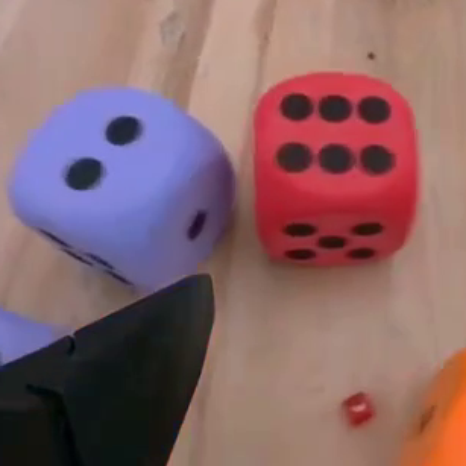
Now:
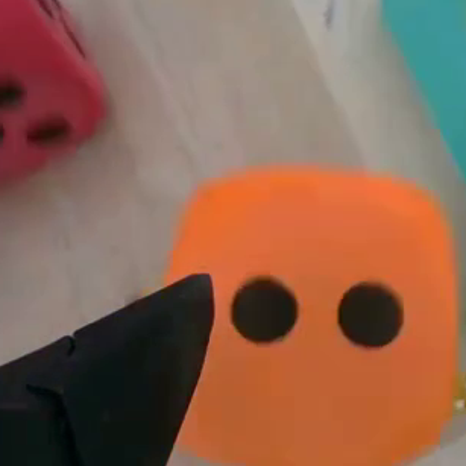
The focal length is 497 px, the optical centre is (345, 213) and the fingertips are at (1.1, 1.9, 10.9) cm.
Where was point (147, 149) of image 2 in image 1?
[401, 287]
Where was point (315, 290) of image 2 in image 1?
out of view
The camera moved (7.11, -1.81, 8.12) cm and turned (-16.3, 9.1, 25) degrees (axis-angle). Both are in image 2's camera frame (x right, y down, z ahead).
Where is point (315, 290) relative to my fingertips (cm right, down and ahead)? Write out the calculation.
Match in image 1: out of view, so can't triangulate
Depth ≈ 12.9 cm
Right of the camera = (x − centre x) × depth ÷ focal length = (315 − 345) × 12.9 ÷ 497 = -0.8 cm
Down from the camera = (y − centre y) × depth ÷ focal length = (290 − 213) × 12.9 ÷ 497 = 2.0 cm
From the fingertips = (right, down, depth) − fingertips = (-0.8, 2.0, 12.9) − (1.1, 1.9, 10.9) = (-1.9, 0.1, 2.0) cm
Between the fingers? no
